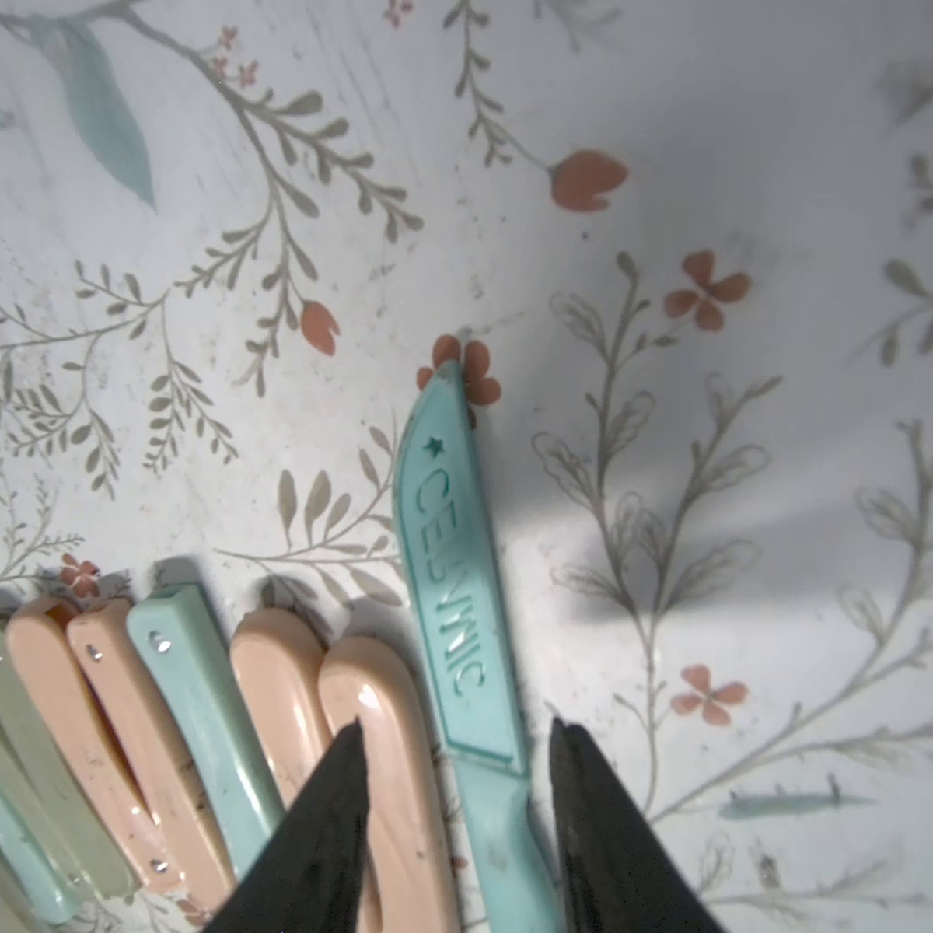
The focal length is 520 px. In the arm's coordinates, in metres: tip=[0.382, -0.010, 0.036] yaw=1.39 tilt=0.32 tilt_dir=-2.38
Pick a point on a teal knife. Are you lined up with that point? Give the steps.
Teal knife: pixel (455, 582)
Where the gripper would land: (496, 677)
Error right in the picture ≈ -0.009 m
Error up in the picture ≈ 0.020 m
Picture right, in the arm's axes = (cos(yaw), sin(yaw)) = (cos(1.39), sin(1.39)) = (0.180, 0.984)
Picture up, in the arm's axes = (-sin(yaw), cos(yaw)) = (-0.984, 0.180)
Move = error right * picture right + error up * picture up = -0.009 * (0.180, 0.984) + 0.020 * (-0.984, 0.180) = (-0.021, -0.005) m
New position = tip + move = (0.382, -0.010) + (-0.021, -0.005) = (0.361, -0.015) m
Length of the move = sqrt((-0.021)^2 + (-0.005)^2) = 0.022 m
Lined up (within 0.02 m)? 0.022 >= 0.02, so no
